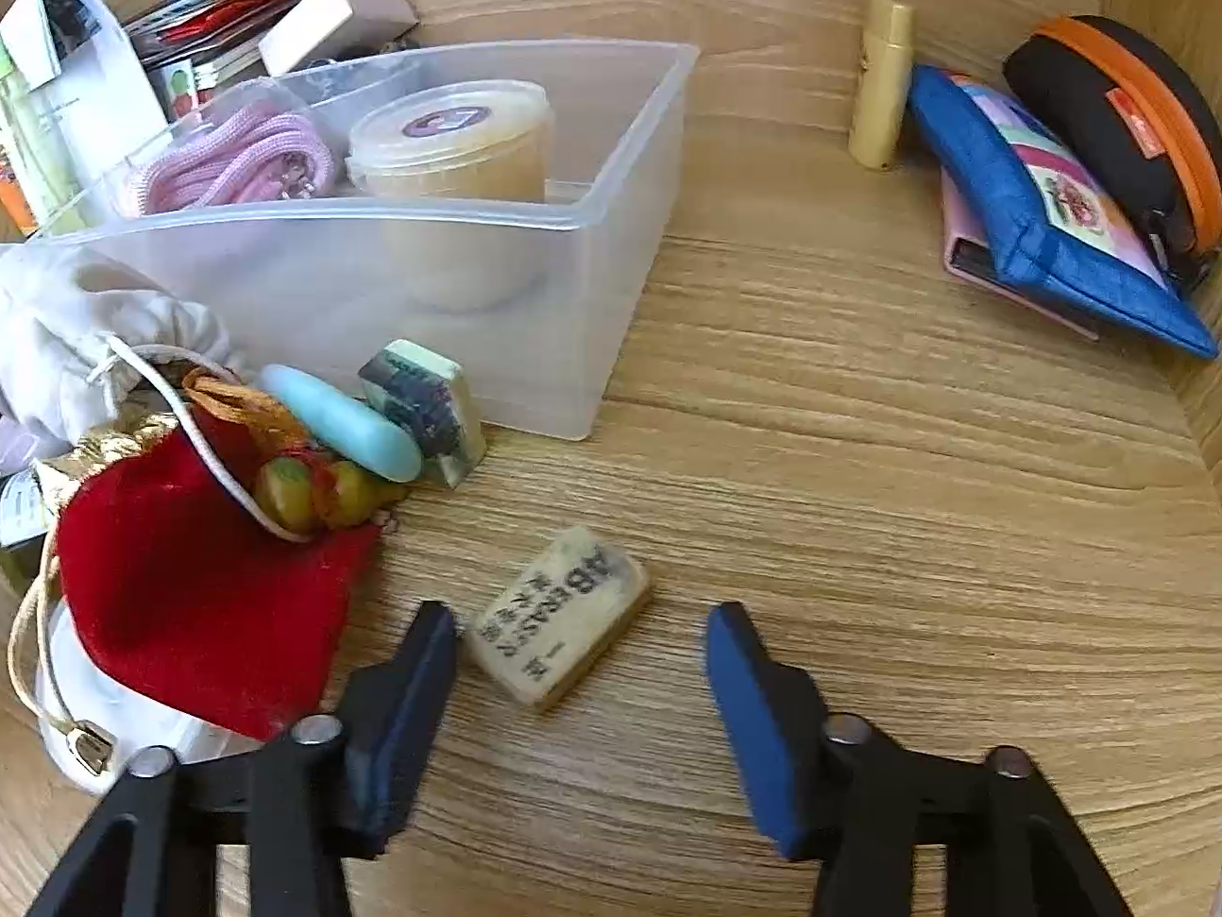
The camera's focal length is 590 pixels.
Q1. How wide is the small tan block where the fingers would close on it? Give it in inches. No need to be exact. Return JSON.
A1. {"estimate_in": 1}

Q2. What's the distance from my viewpoint to the blue pouch? Give it in inches. No need to be exact. Return JSON.
A2. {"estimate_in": 6}

Q3. which is deeper the small yellow bottle at (888, 30) or the small tan block
Return JSON.
A3. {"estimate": "small yellow bottle"}

